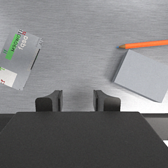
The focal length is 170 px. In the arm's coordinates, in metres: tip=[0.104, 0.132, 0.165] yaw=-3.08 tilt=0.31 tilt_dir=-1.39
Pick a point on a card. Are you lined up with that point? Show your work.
Card: at (17, 58)
Where the gripper would land: (80, 94)
Offset right in the picture ≈ -0.096 m
Offset up in the picture ≈ 0.054 m
Picture right, in the arm's axes = (cos(yaw), sin(yaw)) = (cos(-3.08), sin(-3.08)) = (-0.998, -0.062)
Picture up, in the arm's axes = (-sin(yaw), cos(yaw)) = (0.062, -0.998)
Move = offset right * picture right + offset up * picture up = -0.096 * (-0.998, -0.062) + 0.054 * (0.062, -0.998) = (0.099, -0.048) m
Goal = tip + move = (0.104, 0.132) + (0.099, -0.048) = (0.203, 0.084) m
Length of the move = sqrt(0.099^2 + (-0.048)^2) = 0.110 m
Lined up (within 0.02 m)? 0.110 >= 0.02, so no
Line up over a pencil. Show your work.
Pencil: at (155, 43)
Where the gripper would land: (80, 94)
Offset right in the picture ≈ 0.109 m
Offset up in the picture ≈ 0.073 m
Picture right, in the arm's axes = (cos(yaw), sin(yaw)) = (cos(-3.08), sin(-3.08)) = (-0.998, -0.062)
Picture up, in the arm's axes = (-sin(yaw), cos(yaw)) = (0.062, -0.998)
Move = offset right * picture right + offset up * picture up = 0.109 * (-0.998, -0.062) + 0.073 * (0.062, -0.998) = (-0.104, -0.080) m
Goal = tip + move = (0.104, 0.132) + (-0.104, -0.080) = (0.000, 0.052) m
Length of the move = sqrt((-0.104)^2 + (-0.080)^2) = 0.131 m
Already lined up (within 0.02 m)? 0.131 >= 0.02, so no
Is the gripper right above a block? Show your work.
Block: at (144, 76)
Where the gripper would land: (80, 94)
Offset right in the picture ≈ 0.085 m
Offset up in the picture ≈ 0.024 m
Picture right, in the arm's axes = (cos(yaw), sin(yaw)) = (cos(-3.08), sin(-3.08)) = (-0.998, -0.062)
Picture up, in the arm's axes = (-sin(yaw), cos(yaw)) = (0.062, -0.998)
Move = offset right * picture right + offset up * picture up = 0.085 * (-0.998, -0.062) + 0.024 * (0.062, -0.998) = (-0.083, -0.029) m
Goal = tip + move = (0.104, 0.132) + (-0.083, -0.029) = (0.021, 0.103) m
Length of the move = sqrt((-0.083)^2 + (-0.029)^2) = 0.088 m
Lined up (within 0.02 m)? 0.088 >= 0.02, so no
